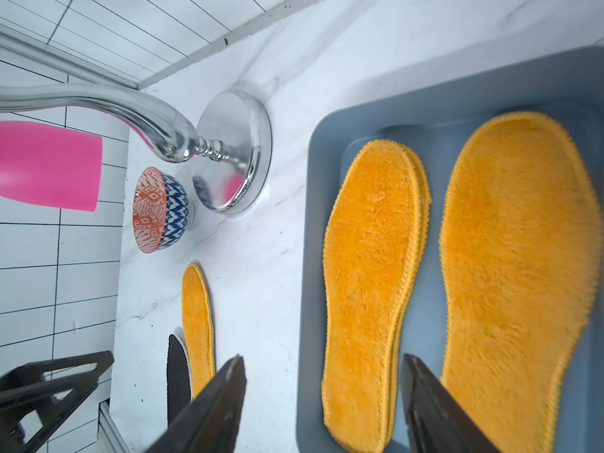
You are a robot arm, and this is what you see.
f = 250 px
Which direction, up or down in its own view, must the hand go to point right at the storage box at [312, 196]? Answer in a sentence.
The answer is up.
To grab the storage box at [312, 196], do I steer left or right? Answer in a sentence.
Pretty sure it's left.
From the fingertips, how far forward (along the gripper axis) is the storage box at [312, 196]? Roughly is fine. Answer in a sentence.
That'd be 6 inches.
